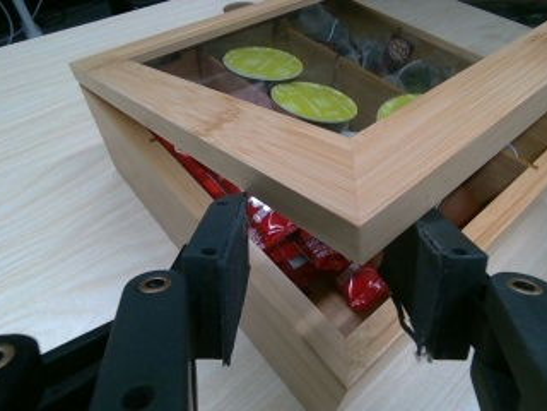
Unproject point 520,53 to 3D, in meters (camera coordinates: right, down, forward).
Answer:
(0.098, -0.060, 0.142)

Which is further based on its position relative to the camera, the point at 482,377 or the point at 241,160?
the point at 241,160

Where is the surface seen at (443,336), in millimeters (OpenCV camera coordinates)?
(36, 27, 76)

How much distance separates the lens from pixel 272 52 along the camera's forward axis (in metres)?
0.262

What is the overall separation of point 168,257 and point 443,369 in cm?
17.0

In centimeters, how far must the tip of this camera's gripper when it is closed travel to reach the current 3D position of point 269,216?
7.3

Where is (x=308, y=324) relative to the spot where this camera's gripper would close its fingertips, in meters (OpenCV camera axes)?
(-0.001, 0.034, 0.017)

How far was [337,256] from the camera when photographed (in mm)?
195

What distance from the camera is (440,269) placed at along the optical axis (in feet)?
0.237

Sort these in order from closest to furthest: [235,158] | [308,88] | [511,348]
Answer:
[511,348]
[235,158]
[308,88]

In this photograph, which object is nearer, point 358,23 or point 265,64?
point 265,64

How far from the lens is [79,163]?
0.961ft

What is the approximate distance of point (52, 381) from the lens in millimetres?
61

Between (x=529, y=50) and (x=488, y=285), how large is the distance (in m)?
0.125

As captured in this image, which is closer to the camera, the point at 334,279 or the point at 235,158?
the point at 235,158

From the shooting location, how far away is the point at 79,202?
267 mm

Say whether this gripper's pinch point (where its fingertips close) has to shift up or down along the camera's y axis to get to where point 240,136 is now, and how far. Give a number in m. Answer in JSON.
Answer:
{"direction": "up", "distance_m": 0.028}

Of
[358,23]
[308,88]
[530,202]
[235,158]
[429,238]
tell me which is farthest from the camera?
[358,23]

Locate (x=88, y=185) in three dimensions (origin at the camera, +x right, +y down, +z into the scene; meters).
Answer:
(-0.136, -0.015, 0.278)

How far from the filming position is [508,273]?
70mm

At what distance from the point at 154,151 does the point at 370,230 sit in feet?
0.466

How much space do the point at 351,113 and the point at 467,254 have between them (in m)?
0.159

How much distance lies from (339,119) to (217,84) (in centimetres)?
8.1

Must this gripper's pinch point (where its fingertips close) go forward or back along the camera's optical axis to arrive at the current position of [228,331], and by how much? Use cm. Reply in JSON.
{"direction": "back", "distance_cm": 3.4}

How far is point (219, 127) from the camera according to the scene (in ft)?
0.398

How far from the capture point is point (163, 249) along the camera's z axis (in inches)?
9.46

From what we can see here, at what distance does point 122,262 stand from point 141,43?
14.4 centimetres
